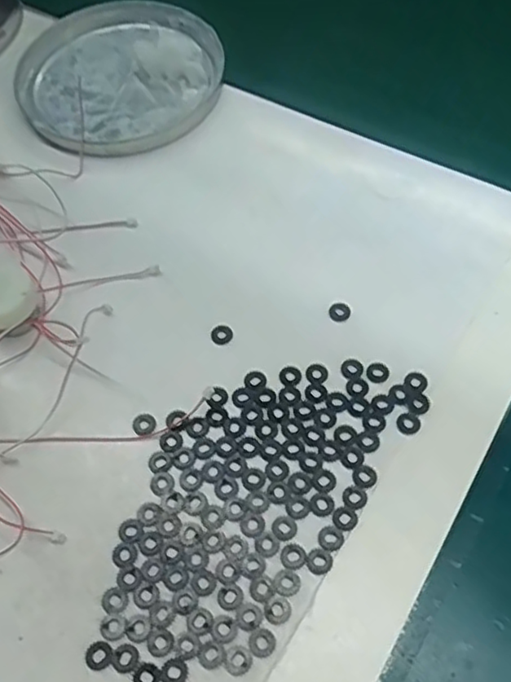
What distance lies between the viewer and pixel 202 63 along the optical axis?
419mm

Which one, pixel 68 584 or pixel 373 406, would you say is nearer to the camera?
pixel 68 584

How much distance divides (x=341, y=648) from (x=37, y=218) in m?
0.263

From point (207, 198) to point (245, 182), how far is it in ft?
0.081

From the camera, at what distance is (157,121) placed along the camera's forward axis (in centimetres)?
39.8

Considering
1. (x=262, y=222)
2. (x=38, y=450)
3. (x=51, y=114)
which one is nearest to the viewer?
(x=38, y=450)

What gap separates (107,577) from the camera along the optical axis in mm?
255

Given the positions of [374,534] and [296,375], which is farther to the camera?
[296,375]

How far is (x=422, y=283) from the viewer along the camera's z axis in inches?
13.02

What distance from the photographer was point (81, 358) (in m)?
0.297

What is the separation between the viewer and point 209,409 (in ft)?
0.964

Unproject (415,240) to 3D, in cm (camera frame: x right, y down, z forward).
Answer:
(8.5, -5.3, 34.4)

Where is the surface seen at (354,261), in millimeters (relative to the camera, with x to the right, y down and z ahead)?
(52, -42, 341)

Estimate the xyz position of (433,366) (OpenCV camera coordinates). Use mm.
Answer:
(85, 12, 304)

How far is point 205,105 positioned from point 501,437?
26.4 cm

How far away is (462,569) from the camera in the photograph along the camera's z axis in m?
0.254

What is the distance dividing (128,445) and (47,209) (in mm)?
143

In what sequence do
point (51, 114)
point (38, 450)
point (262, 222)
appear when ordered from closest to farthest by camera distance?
point (38, 450) < point (262, 222) < point (51, 114)

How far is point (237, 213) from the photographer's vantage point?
357mm

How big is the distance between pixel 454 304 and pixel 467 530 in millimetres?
115

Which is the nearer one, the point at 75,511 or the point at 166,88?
the point at 75,511

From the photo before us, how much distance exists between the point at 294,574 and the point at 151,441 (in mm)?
87

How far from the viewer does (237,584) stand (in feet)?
0.829
